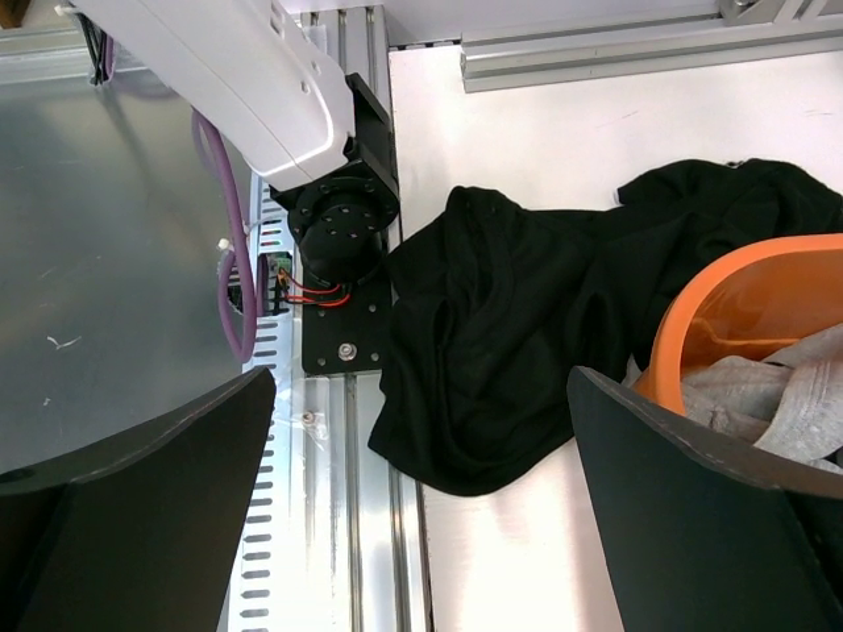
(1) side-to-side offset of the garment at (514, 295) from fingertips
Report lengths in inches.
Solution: Right: 2.5 in.
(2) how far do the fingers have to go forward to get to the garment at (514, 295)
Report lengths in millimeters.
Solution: 154 mm.
